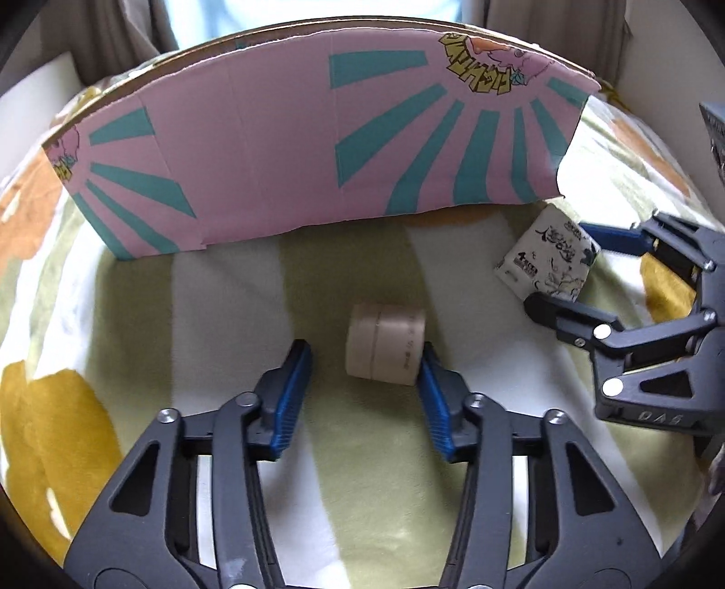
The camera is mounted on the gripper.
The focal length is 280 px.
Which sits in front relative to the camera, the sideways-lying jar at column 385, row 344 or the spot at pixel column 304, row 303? sideways-lying jar at column 385, row 344
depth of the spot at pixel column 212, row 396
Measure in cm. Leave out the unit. 10.9
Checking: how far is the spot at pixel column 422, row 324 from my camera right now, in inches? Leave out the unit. 4.2
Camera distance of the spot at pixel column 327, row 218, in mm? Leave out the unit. 143
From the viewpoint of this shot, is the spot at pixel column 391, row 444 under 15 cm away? Yes
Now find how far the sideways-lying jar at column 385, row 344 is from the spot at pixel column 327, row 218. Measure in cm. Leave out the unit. 7.4
